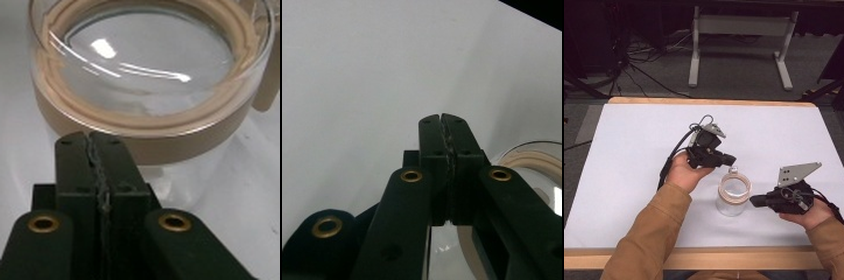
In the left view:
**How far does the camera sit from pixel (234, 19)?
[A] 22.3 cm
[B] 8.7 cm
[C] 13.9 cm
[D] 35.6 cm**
C

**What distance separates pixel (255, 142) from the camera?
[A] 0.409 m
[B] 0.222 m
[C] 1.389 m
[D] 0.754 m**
B

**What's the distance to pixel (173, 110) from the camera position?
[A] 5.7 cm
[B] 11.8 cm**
B

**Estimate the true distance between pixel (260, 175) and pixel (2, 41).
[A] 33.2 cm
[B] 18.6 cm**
B

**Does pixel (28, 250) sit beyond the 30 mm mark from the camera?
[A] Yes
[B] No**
A

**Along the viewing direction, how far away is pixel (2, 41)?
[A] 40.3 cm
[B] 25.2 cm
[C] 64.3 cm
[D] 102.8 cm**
B

